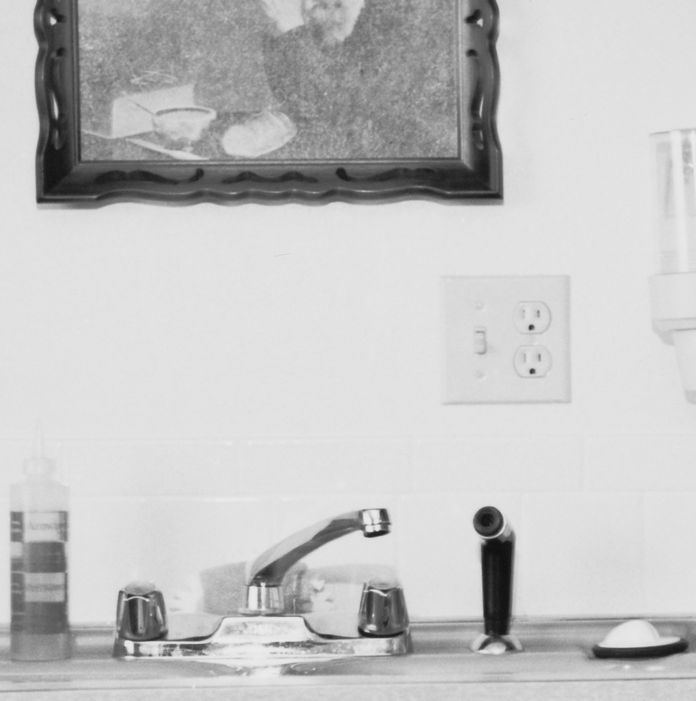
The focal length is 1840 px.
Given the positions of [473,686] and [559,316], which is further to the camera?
[559,316]

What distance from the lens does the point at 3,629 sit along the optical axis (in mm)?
2047

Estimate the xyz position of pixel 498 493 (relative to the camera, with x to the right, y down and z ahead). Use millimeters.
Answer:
(172, 165, 2136)

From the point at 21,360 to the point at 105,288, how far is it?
0.42 feet

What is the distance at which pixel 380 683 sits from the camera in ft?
5.27

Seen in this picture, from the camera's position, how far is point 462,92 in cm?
213

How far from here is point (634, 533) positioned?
2148 millimetres

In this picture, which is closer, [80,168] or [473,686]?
[473,686]

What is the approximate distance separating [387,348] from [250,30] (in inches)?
15.7

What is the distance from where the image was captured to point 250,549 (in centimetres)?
211

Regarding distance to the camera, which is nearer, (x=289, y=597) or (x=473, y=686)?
(x=473, y=686)

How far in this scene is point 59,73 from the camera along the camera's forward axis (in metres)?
2.08

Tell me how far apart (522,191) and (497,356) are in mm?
194

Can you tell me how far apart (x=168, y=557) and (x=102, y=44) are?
590 mm

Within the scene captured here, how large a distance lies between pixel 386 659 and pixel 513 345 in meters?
0.42

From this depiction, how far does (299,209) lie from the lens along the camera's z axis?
2.12m

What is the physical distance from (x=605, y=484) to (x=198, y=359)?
492mm

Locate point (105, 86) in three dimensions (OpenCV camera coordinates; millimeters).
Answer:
(-276, -301, 2089)

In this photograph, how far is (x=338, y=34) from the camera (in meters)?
2.12

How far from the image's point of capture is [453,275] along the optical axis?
213cm

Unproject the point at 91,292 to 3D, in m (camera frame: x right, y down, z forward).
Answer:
(-0.29, -0.07, 2.10)
